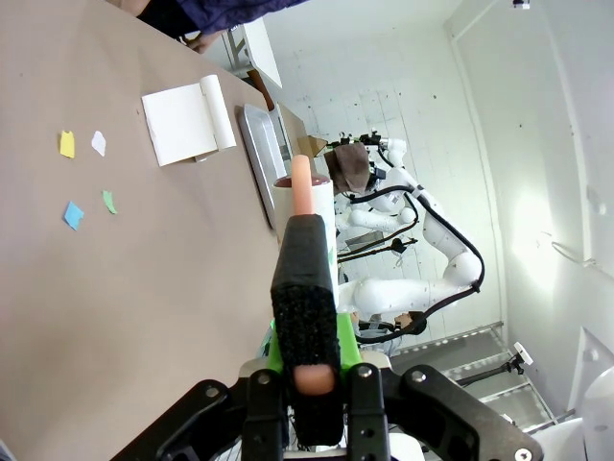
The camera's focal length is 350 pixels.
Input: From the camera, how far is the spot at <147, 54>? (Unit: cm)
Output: 42.5 centimetres
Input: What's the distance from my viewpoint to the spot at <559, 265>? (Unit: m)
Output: 2.450 metres
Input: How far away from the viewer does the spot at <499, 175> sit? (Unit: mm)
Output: 3342 millimetres
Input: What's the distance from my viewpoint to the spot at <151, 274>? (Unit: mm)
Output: 364 millimetres
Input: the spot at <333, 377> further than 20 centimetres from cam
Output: no
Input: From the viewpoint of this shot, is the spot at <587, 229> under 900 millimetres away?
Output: no
